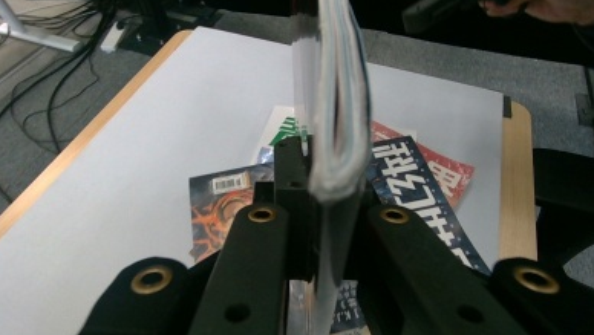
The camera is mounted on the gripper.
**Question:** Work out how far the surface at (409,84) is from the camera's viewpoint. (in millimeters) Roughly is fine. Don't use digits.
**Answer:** Four hundred ninety-five millimetres

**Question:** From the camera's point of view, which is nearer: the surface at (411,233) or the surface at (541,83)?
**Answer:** The surface at (411,233)

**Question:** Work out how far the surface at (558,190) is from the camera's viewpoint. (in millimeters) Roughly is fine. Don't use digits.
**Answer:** Four hundred twenty-six millimetres

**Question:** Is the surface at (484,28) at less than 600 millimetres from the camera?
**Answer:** No

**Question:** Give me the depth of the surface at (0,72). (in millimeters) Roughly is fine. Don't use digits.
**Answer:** One thousand five hundred forty-six millimetres

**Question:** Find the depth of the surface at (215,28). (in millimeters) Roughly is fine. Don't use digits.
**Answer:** One thousand seven hundred twenty millimetres

